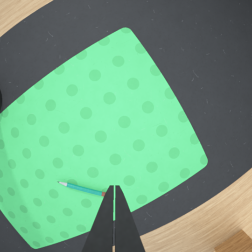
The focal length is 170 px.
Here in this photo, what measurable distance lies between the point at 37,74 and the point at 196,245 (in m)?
1.43

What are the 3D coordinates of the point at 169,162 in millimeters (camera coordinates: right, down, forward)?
(81, 67, 305)

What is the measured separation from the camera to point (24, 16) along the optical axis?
81.3 centimetres

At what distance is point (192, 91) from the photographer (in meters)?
0.30

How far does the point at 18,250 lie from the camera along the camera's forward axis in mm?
309

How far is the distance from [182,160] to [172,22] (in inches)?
10.59

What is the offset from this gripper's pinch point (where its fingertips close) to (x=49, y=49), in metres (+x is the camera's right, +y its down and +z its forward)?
(-0.135, -0.198, 0.155)

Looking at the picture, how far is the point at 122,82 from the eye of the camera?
289mm

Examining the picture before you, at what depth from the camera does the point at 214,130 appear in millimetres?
305

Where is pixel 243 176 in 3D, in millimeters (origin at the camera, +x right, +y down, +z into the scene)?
(839, 348, 968)

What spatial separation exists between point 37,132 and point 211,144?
1.109ft

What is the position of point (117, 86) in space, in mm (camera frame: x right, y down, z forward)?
(-15, -69, 290)

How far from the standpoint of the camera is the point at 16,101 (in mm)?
281

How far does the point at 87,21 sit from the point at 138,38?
0.334 ft

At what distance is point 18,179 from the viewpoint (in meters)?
0.29

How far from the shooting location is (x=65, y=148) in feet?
0.96

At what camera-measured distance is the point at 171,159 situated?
30.4cm

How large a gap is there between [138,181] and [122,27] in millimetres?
291

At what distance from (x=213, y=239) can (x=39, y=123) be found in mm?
1423
